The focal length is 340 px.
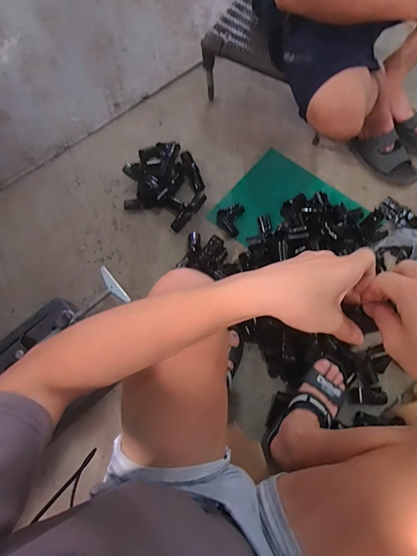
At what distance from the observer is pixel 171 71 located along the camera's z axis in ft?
3.824

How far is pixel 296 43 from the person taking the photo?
764 millimetres

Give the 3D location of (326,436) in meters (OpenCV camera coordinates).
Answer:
(0.198, 0.266, 0.578)

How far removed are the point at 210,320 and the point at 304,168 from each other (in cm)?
86.1

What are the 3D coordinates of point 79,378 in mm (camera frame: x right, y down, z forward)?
(-122, 95, 323)

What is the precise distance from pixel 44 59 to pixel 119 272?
0.820m

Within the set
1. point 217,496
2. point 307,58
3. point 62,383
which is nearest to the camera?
point 62,383

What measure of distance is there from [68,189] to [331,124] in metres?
0.726

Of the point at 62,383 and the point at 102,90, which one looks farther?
the point at 102,90

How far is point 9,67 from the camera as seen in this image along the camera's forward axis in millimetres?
1176

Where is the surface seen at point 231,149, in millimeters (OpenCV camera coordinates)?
(71, -393, 1065)

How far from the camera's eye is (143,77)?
3.798 ft

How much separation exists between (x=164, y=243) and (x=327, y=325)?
69.6 cm

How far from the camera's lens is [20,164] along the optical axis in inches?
39.88

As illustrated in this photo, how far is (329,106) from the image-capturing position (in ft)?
2.267

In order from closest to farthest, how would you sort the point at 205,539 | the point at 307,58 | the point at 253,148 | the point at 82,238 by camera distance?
the point at 205,539 → the point at 307,58 → the point at 82,238 → the point at 253,148

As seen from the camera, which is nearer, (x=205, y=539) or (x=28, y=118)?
(x=205, y=539)

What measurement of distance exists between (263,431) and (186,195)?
25.90 inches

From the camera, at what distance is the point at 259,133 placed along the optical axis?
108.0 cm

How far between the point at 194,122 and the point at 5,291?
75.1 cm

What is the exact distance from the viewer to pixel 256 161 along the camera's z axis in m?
1.051

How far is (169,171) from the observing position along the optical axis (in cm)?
98.7

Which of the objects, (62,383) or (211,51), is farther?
(211,51)
